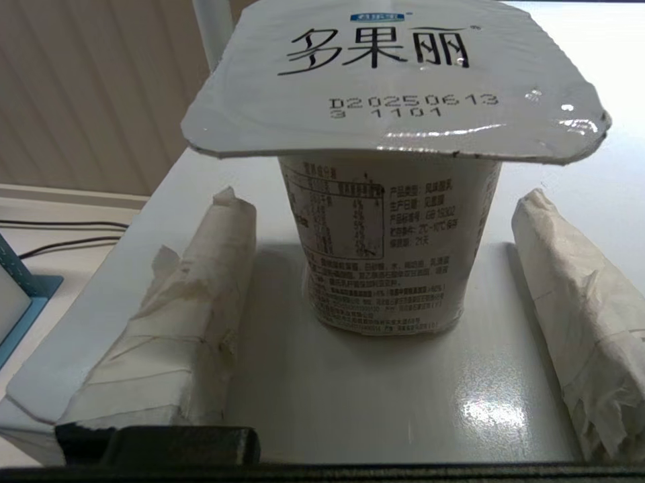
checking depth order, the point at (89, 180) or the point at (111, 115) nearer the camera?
the point at (111, 115)
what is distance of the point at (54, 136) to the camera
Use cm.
80.5 cm
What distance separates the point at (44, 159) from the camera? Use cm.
85.3 cm
